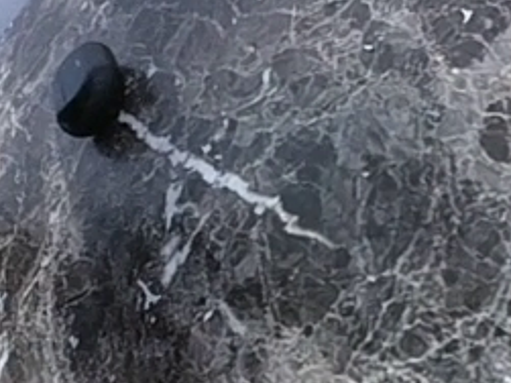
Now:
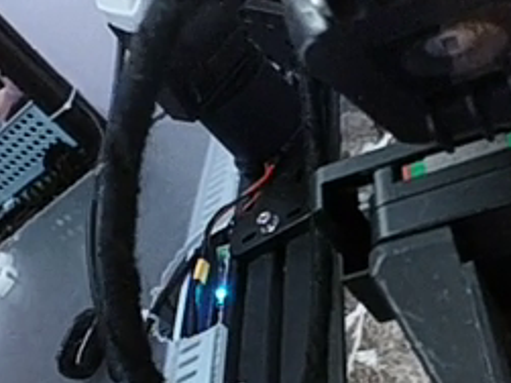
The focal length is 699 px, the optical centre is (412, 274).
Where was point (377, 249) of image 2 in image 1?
moved
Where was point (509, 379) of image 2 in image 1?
moved
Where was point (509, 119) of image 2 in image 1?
moved
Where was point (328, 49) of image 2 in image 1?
moved
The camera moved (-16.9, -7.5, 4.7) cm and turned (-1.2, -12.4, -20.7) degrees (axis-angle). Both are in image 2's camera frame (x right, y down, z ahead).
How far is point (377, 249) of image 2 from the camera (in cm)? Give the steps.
Same point in image 1: it moved, so can't triangulate
Depth ~ 14.8 cm
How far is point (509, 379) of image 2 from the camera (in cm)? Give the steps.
Same point in image 1: it moved, so can't triangulate
Depth ~ 13.9 cm
